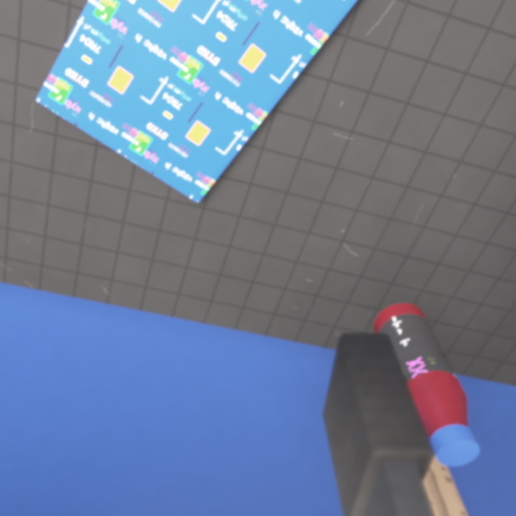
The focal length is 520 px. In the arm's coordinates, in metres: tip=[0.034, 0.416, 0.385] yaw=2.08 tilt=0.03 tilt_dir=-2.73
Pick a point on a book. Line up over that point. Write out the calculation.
Book: at (191, 63)
Spot straight below the gripper: (196, 33)
Offset right in the image: about -0.003 m
Offset up in the image: about -0.018 m
Image right, in the arm's axes = (cos(yaw), sin(yaw)) = (cos(2.08), sin(2.08)) = (-0.487, 0.873)
Image up, in the arm's axes = (-sin(yaw), cos(yaw)) = (-0.873, -0.487)
Move = offset right * image right + offset up * image up = -0.003 * (-0.487, 0.873) + (-0.018) * (-0.873, -0.487) = (0.017, 0.006) m
Goal = tip + move = (0.034, 0.416) + (0.017, 0.006) = (0.051, 0.422) m
Length of the move = sqrt(0.017^2 + 0.006^2) = 0.018 m
Lined up before the move (within 0.02 m)? 0.018 < 0.02, so yes
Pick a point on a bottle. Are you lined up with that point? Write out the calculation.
Bottle: at (430, 383)
Spot straight below the gripper: (196, 33)
Offset right in the image: about 0.180 m
Offset up in the image: about -0.229 m
Image right, in the arm's axes = (cos(yaw), sin(yaw)) = (cos(2.08), sin(2.08)) = (-0.487, 0.873)
Image up, in the arm's axes = (-sin(yaw), cos(yaw)) = (-0.873, -0.487)
Move = offset right * image right + offset up * image up = 0.180 * (-0.487, 0.873) + (-0.229) * (-0.873, -0.487) = (0.112, 0.269) m
Goal = tip + move = (0.034, 0.416) + (0.112, 0.269) = (0.146, 0.685) m
Length of the move = sqrt(0.112^2 + 0.269^2) = 0.291 m
Lined up (within 0.02 m)? 0.291 >= 0.02, so no
